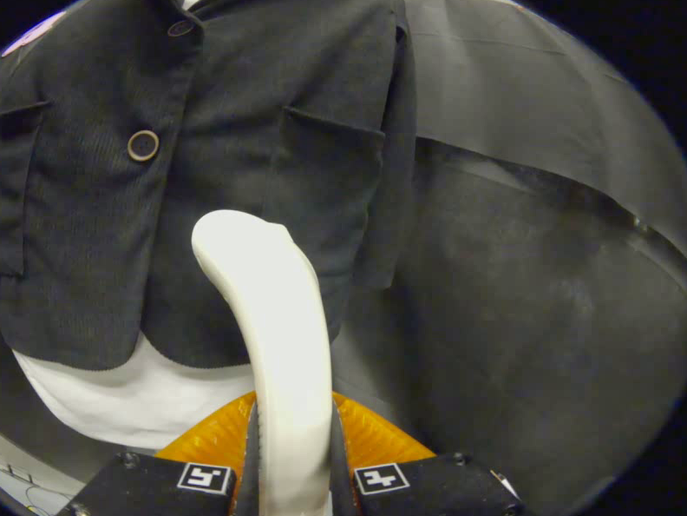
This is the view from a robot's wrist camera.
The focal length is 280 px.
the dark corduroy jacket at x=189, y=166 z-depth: 5.0 inches.
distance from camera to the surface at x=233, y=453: 2.6 inches.
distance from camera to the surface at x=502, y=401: 14.1 inches.
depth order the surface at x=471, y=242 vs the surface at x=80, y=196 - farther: The surface at x=471, y=242.
